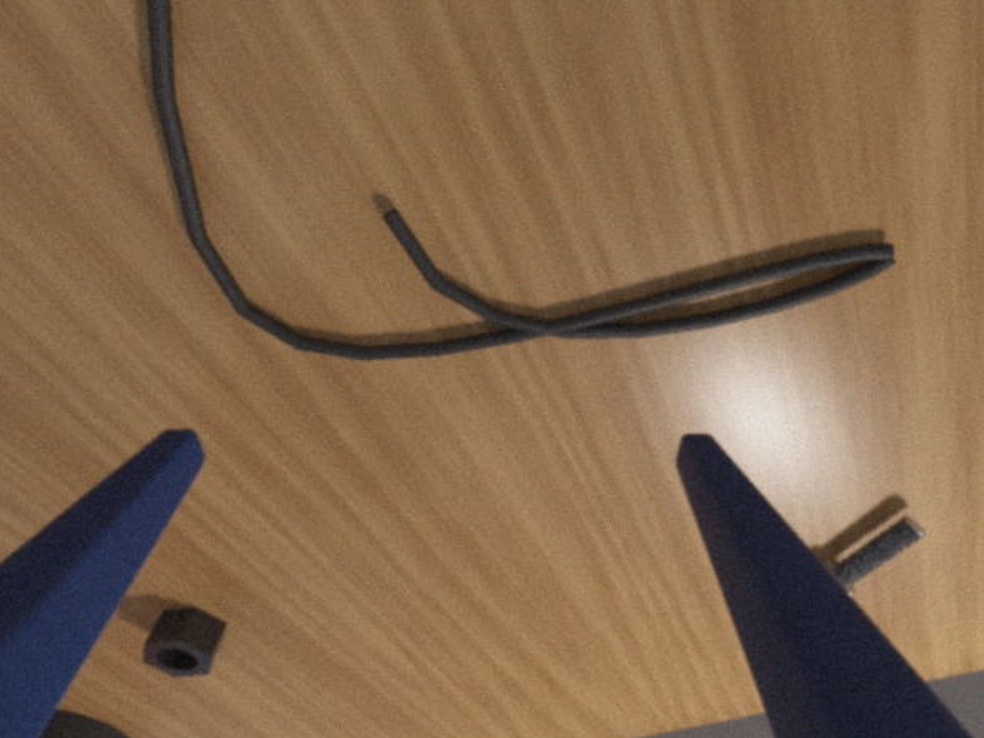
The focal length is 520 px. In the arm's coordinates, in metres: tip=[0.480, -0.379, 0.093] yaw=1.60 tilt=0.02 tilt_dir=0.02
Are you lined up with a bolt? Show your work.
Bolt: pixel (876, 552)
Spot straight below the gripper: (465, 257)
Error right in the image ≈ 0.174 m
Error up in the image ≈ -0.130 m
Image right, in the arm's axes = (cos(yaw), sin(yaw)) = (cos(1.60), sin(1.60)) = (-0.029, 1.000)
Image up, in the arm's axes = (-sin(yaw), cos(yaw)) = (-1.000, -0.029)
Move = error right * image right + error up * image up = 0.174 * (-0.029, 1.000) + (-0.130) * (-1.000, -0.029) = (0.125, 0.178) m
Goal = tip + move = (0.480, -0.379) + (0.125, 0.178) = (0.605, -0.201) m
Distance to move = sqrt(0.125^2 + 0.178^2) = 0.218 m
Lined up (within 0.02 m)? 0.218 >= 0.02, so no
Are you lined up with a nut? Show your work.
Nut: pixel (185, 635)
Spot straight below the gripper: (465, 257)
Error right in the image ≈ -0.140 m
Error up in the image ≈ -0.194 m
Image right, in the arm's axes = (cos(yaw), sin(yaw)) = (cos(1.60), sin(1.60)) = (-0.029, 1.000)
Image up, in the arm's axes = (-sin(yaw), cos(yaw)) = (-1.000, -0.029)
Move = error right * image right + error up * image up = -0.140 * (-0.029, 1.000) + (-0.194) * (-1.000, -0.029) = (0.198, -0.134) m
Goal = tip + move = (0.480, -0.379) + (0.198, -0.134) = (0.678, -0.513) m
Distance to move = sqrt(0.198^2 + (-0.134)^2) = 0.239 m
Lined up (within 0.02 m)? 0.239 >= 0.02, so no
